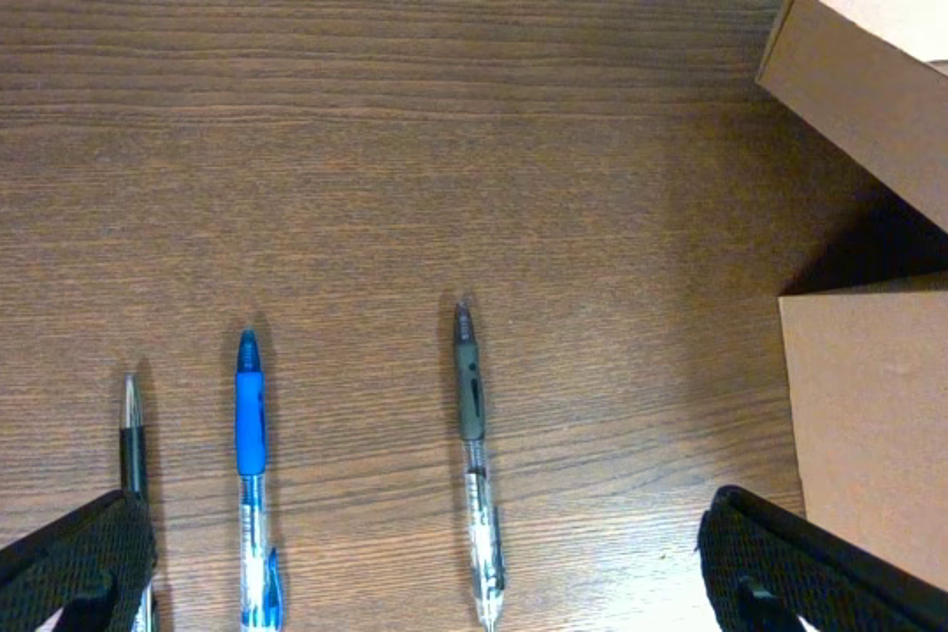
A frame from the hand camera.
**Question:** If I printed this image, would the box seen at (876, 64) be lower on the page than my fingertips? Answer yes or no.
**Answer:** No

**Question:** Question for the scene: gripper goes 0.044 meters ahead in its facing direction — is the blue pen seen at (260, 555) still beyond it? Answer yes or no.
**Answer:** Yes

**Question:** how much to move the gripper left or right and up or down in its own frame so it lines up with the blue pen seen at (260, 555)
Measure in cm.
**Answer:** Left by 7.1 centimeters, down by 11.7 centimeters

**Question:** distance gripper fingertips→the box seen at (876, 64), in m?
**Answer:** 0.232 meters

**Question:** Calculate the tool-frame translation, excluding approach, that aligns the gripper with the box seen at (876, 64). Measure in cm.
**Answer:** Right by 16.0 centimeters, up by 6.5 centimeters

